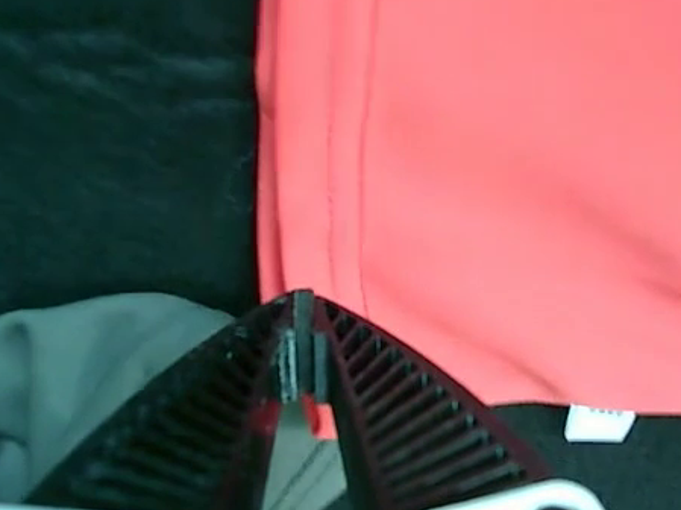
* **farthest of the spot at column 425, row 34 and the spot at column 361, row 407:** spot at column 425, row 34
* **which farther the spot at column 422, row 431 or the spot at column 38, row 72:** spot at column 38, row 72
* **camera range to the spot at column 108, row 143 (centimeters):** 16.6
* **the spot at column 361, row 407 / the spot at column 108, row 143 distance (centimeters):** 10.0
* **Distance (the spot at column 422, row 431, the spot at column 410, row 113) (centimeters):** 7.9
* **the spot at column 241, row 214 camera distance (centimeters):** 16.8
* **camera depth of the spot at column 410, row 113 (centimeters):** 15.0
